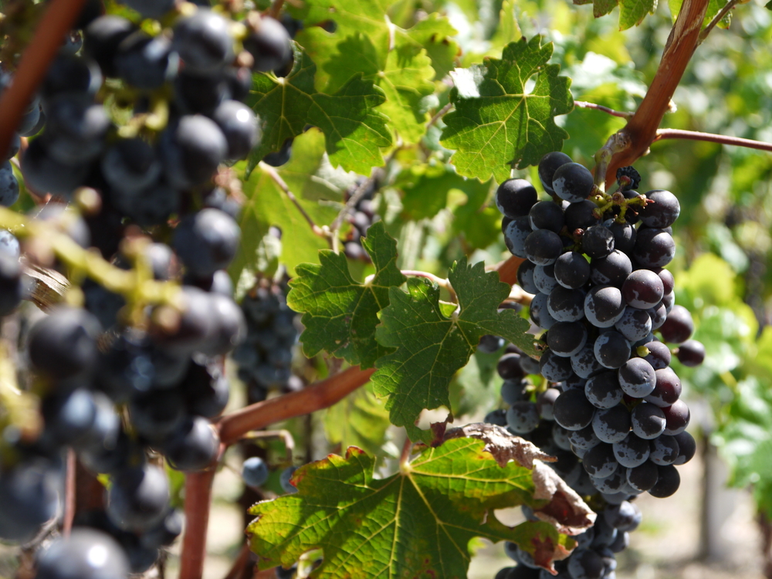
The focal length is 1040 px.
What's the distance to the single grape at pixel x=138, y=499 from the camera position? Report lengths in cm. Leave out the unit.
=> 24.5
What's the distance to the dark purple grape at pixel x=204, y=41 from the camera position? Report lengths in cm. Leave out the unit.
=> 24.0
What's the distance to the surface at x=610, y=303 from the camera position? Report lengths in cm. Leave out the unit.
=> 33.0
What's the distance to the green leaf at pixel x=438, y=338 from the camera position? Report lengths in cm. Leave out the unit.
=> 36.5
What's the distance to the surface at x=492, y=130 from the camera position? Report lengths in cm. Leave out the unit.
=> 38.1
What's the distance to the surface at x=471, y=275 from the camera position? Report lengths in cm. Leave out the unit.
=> 35.9
